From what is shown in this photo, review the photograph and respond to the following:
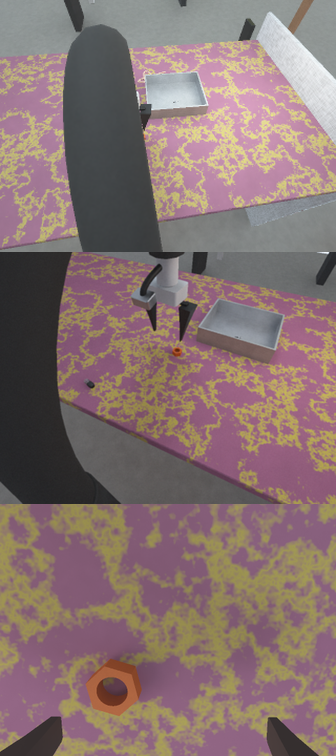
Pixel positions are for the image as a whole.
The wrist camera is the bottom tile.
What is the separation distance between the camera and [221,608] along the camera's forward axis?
18.8 cm

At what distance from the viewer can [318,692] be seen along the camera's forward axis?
195 mm

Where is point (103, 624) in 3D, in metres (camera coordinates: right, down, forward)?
(-0.036, -0.003, 0.194)

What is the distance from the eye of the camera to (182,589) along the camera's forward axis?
187 millimetres

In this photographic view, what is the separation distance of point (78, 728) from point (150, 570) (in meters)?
0.104

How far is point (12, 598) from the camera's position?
194mm

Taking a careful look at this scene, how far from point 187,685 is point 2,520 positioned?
0.133m

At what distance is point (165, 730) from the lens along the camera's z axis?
20.7 centimetres

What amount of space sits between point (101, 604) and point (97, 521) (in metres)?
0.043

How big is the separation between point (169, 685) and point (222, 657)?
0.035m

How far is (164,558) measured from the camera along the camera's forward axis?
18.3cm

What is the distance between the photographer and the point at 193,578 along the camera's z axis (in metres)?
0.185

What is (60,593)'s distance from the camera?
0.629 ft

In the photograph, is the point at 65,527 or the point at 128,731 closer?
the point at 65,527

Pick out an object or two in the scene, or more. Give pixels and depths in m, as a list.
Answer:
- nut (108,698): 0.197 m

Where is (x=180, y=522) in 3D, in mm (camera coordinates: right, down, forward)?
(6, -56, 179)
